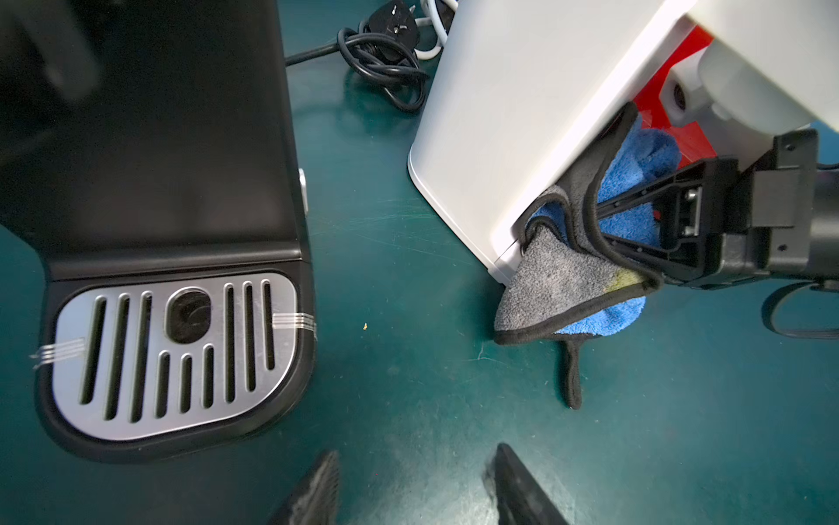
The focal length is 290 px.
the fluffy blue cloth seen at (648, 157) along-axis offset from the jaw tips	5.4 in
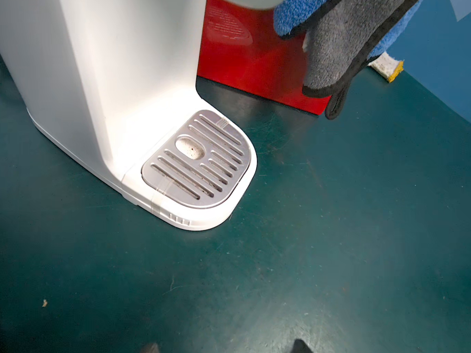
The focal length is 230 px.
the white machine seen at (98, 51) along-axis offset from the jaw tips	2.6 in
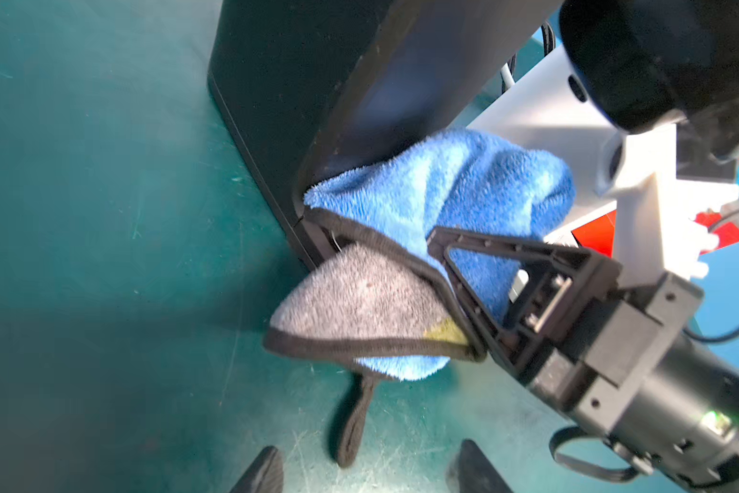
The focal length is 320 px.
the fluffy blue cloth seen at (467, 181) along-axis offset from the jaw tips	4.2 in
